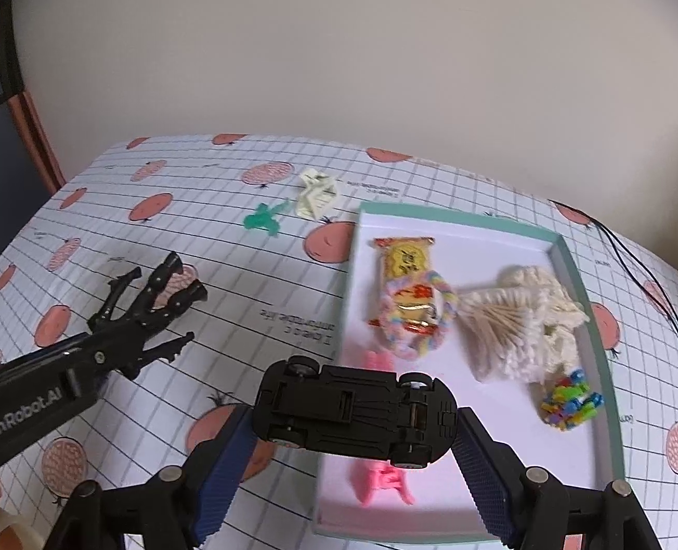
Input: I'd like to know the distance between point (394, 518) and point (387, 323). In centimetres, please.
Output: Around 13.2 centimetres.
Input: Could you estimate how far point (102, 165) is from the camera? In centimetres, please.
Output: Around 55.2 centimetres.
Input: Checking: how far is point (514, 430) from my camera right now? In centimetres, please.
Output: Around 18.9 centimetres.
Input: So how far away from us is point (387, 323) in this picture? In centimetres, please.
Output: Around 21.4 centimetres.
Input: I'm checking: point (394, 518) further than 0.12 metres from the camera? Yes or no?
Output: Yes.
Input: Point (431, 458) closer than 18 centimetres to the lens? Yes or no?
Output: Yes.
